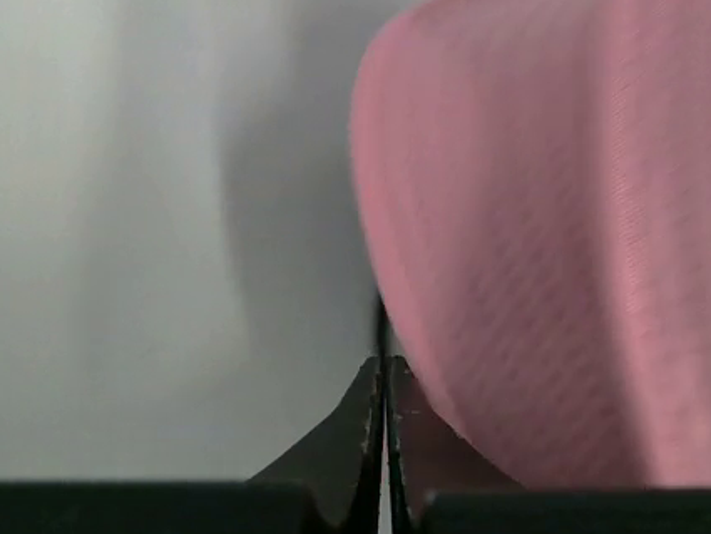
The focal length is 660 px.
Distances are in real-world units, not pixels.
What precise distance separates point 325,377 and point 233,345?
1.31 inches

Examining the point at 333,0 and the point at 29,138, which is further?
the point at 333,0

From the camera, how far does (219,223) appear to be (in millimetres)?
219

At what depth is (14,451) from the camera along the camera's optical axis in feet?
0.577

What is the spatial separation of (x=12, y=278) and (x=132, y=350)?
0.038m

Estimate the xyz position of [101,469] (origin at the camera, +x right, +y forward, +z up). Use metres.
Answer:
(-0.071, 0.184, -0.057)

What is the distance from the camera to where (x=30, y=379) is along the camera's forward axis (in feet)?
0.598

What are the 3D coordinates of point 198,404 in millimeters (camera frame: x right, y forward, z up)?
(-48, 201, -42)

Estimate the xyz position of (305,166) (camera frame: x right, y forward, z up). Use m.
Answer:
(-0.018, 0.240, 0.036)

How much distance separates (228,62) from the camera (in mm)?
237

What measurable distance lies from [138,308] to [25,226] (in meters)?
0.038

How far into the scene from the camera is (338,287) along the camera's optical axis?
0.765 feet

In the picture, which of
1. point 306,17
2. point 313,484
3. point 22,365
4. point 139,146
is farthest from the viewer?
point 306,17

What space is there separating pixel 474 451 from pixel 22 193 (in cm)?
16.0

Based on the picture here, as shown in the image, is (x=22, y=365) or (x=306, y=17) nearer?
(x=22, y=365)

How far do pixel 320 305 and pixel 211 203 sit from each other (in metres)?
0.050

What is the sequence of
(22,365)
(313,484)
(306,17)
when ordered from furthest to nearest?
(306,17) → (22,365) → (313,484)

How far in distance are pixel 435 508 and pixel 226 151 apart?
203mm

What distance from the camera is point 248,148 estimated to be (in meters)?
0.232

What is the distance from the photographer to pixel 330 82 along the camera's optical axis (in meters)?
0.255

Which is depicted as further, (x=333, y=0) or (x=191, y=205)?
(x=333, y=0)

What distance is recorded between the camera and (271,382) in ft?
0.699

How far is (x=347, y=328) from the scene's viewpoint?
0.230m
